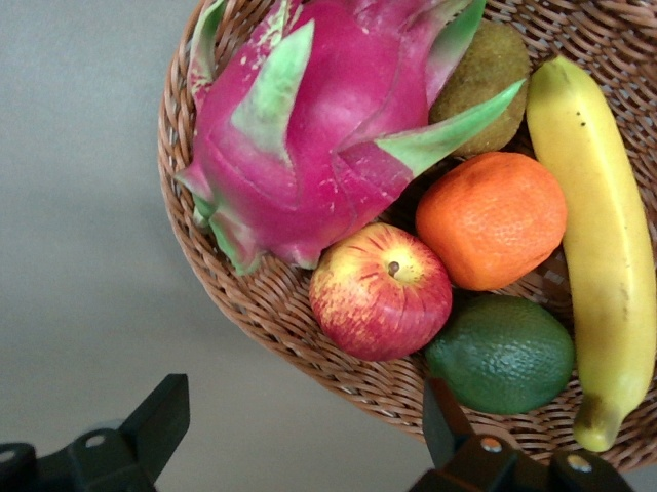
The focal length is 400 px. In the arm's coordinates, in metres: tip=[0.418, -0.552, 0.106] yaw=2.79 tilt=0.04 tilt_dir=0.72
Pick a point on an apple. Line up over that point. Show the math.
Apple: at (380, 292)
Going straight down, the gripper lands at: (314, 354)
Offset right in the image ≈ 0.033 m
Offset up in the image ≈ 0.039 m
Image right, in the arm's axes = (cos(yaw), sin(yaw)) = (cos(2.79), sin(2.79)) = (-0.939, 0.344)
Image up, in the arm's axes = (-sin(yaw), cos(yaw)) = (-0.344, -0.939)
Move = offset right × image right + offset up × image up = 0.033 × (-0.939, 0.344) + 0.039 × (-0.344, -0.939) = (-0.044, -0.025) m
New position = tip + move = (0.418, -0.552) + (-0.044, -0.025) = (0.374, -0.577) m
Length of the move = √((-0.044)² + (-0.025)²) = 0.051 m
Lined up before the move (within 0.02 m)? 0.051 ≥ 0.02, so no
